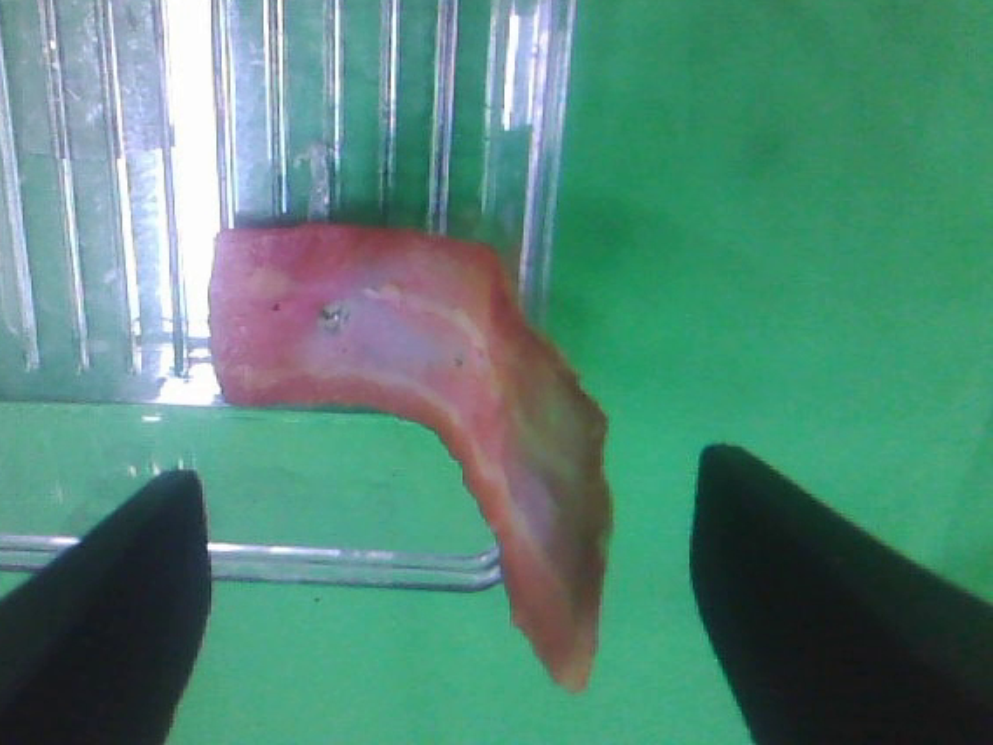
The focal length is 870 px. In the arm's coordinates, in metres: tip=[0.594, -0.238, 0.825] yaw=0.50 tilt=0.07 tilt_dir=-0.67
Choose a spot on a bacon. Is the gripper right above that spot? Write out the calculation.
Bacon: pixel (398, 344)
Where the gripper would land: (420, 316)
Gap right in the image ≈ -0.004 m
Gap up in the image ≈ -0.008 m
Image right, in the arm's axes = (cos(yaw), sin(yaw)) = (cos(0.50), sin(0.50)) = (0.878, 0.479)
Image up, in the arm's axes = (-sin(yaw), cos(yaw)) = (-0.479, 0.878)
Move = gap right · image right + gap up · image up = -0.004 · (0.878, 0.479) + (-0.008) · (-0.479, 0.878) = (0.000, -0.009) m
New position = tip + move = (0.594, -0.238) + (0.000, -0.009) = (0.594, -0.247) m
Distance to move = √(0.000² + (-0.009)²) = 0.009 m
Lined up (within 0.02 m)? 0.009 < 0.02, so yes
